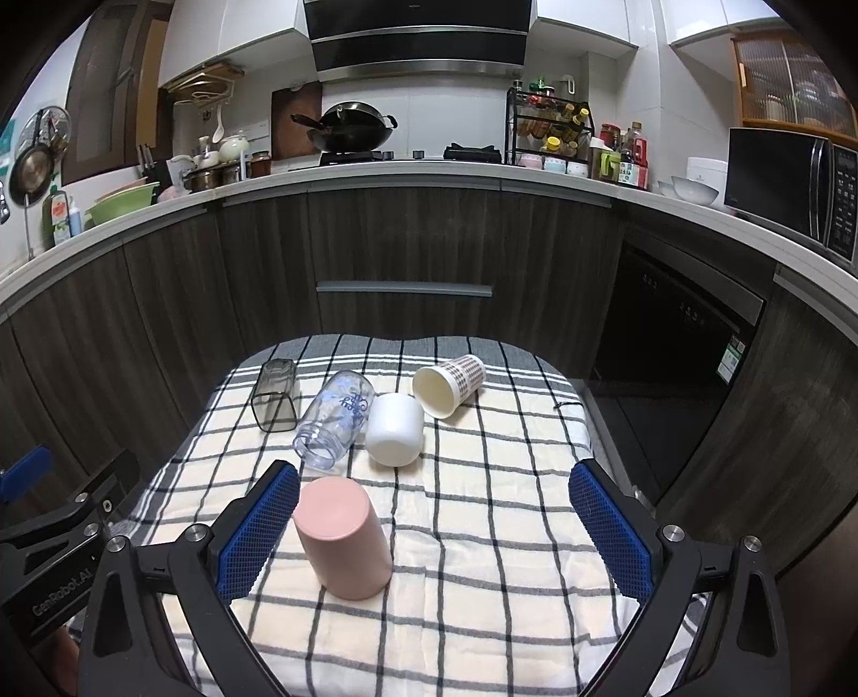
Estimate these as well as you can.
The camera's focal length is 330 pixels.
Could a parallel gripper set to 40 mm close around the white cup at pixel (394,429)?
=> No
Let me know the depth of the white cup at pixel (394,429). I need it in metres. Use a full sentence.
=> Seen from the camera, the white cup at pixel (394,429) lies at a depth of 0.347 m.
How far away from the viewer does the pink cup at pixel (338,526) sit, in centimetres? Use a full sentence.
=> The pink cup at pixel (338,526) has a depth from the camera of 19.7 cm.
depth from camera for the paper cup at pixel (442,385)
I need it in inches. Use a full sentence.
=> The paper cup at pixel (442,385) is at a depth of 16.5 in.
